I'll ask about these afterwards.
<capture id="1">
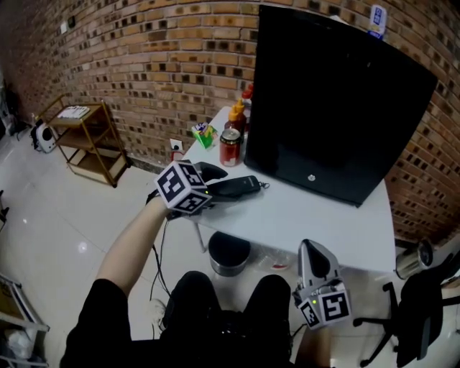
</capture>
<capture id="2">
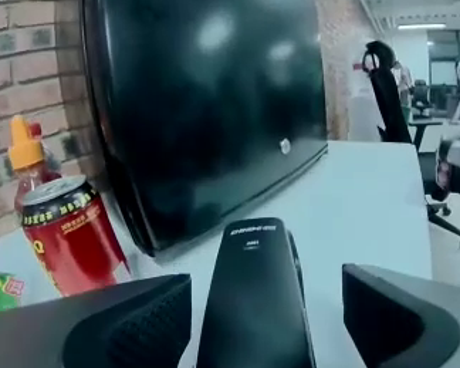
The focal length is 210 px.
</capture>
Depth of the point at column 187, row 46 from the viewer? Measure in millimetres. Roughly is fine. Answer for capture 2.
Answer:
About 177 mm.
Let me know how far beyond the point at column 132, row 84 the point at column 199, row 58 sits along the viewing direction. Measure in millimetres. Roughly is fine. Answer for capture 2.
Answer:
About 32 mm.
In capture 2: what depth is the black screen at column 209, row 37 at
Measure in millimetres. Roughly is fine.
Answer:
About 190 mm.
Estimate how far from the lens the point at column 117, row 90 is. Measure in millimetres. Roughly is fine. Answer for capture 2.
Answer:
About 151 mm.
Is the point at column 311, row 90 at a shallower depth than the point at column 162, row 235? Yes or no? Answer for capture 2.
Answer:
No.
